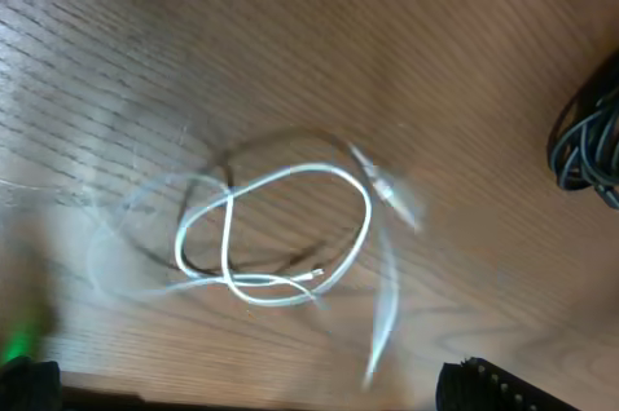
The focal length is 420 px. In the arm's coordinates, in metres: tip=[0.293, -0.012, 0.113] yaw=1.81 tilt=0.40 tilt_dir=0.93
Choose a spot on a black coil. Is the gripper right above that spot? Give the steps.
Black coil: pixel (605, 123)
Where the gripper would land: (177, 118)
Error right in the image ≈ 0.221 m
Error up in the image ≈ -0.018 m
Image right, in the arm's axes = (cos(yaw), sin(yaw)) = (cos(1.81), sin(1.81)) = (-0.237, 0.972)
Image up, in the arm's axes = (-sin(yaw), cos(yaw)) = (-0.972, -0.237)
Move = error right × image right + error up × image up = 0.221 × (-0.237, 0.972) + (-0.018) × (-0.972, -0.237) = (-0.035, 0.219) m
Target = tip + move = (0.293, -0.012) + (-0.035, 0.219) = (0.258, 0.207) m
Length of the move = √((-0.035)² + 0.219²) = 0.222 m
Lined up (within 0.02 m)? 0.222 ≥ 0.02, so no
